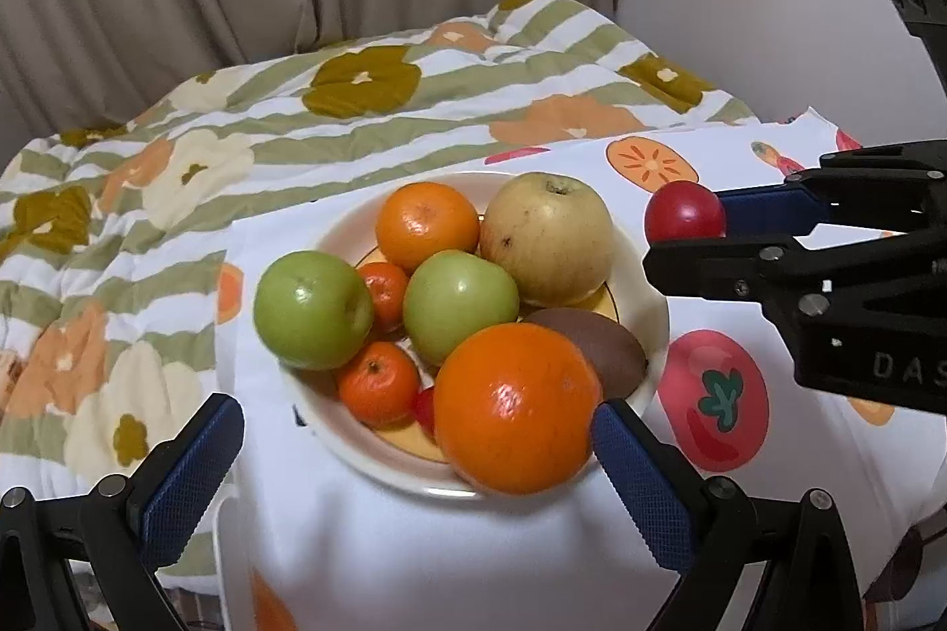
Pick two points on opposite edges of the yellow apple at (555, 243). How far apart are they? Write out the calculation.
True span ≈ 7.2 cm
Opposite edges: (503, 184), (598, 291)
Apparent span = √((598 - 503)² + (291 - 184)²) = 143 px
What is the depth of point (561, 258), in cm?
18.2
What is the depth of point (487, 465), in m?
0.115
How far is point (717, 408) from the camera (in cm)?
17.1
